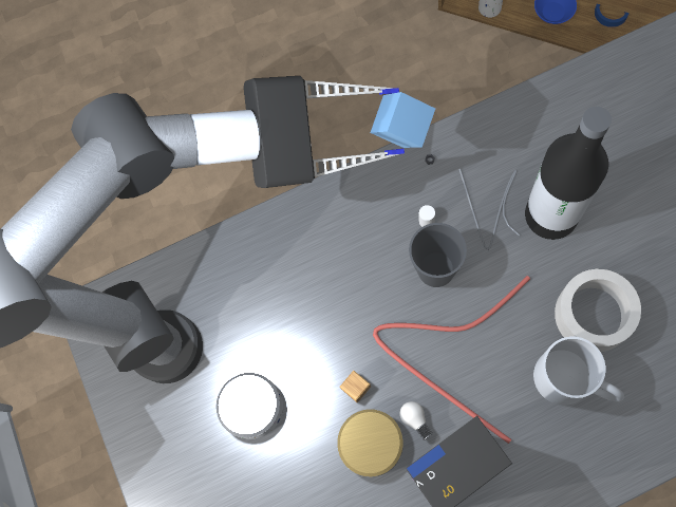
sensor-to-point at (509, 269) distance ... 1097 mm
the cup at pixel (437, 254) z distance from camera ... 1110 mm
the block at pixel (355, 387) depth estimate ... 1043 mm
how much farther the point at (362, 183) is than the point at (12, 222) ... 432 mm
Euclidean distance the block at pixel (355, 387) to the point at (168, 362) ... 253 mm
